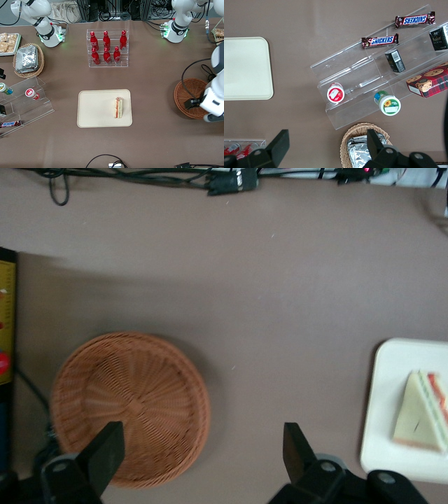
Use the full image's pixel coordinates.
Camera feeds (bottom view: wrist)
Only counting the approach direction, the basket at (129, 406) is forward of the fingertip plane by 0.35 m.
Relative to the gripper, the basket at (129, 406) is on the left.
